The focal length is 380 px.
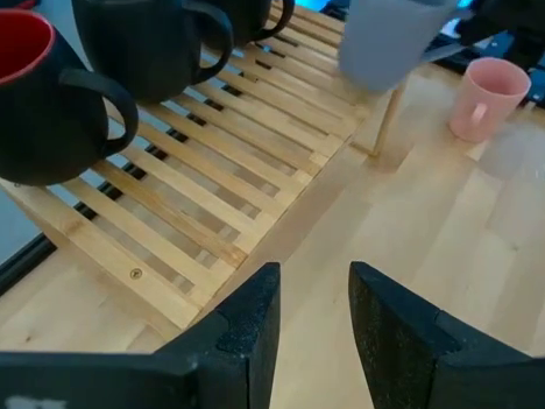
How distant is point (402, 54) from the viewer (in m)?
0.341

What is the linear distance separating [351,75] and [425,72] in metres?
0.392

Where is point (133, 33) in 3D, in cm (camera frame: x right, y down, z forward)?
(-11.2, -13.7, 30.4)

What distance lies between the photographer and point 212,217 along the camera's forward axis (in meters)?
0.318

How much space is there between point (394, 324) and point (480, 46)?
796mm

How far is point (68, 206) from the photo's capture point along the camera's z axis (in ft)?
1.007

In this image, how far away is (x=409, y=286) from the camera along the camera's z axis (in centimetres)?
45.5

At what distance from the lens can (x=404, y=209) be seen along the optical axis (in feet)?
1.703

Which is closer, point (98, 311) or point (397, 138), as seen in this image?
point (98, 311)

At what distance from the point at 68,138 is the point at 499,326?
0.477m

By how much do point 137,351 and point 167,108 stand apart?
25.7cm

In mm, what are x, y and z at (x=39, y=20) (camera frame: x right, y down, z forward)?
(-159, -126, 259)

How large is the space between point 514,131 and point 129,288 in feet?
2.068

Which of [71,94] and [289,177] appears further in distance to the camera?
[289,177]

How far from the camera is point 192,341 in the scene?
6.1 centimetres

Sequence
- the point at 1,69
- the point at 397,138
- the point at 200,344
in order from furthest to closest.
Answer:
1. the point at 397,138
2. the point at 1,69
3. the point at 200,344

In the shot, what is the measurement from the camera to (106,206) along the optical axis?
30.9 centimetres

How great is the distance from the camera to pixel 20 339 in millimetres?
409

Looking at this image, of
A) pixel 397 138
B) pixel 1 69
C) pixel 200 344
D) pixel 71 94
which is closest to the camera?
pixel 200 344

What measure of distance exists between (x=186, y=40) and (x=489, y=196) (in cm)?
45.6

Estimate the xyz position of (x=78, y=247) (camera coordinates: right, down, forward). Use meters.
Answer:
(-0.149, 0.033, 0.290)

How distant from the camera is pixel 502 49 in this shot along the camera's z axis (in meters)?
0.679
